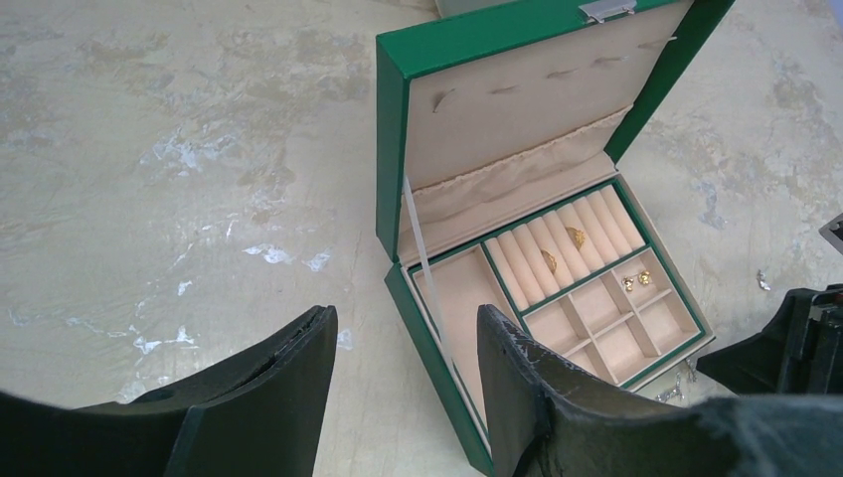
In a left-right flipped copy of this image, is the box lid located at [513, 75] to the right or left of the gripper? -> Left
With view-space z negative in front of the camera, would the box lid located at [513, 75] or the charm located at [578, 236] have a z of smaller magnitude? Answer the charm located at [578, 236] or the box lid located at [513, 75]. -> The box lid
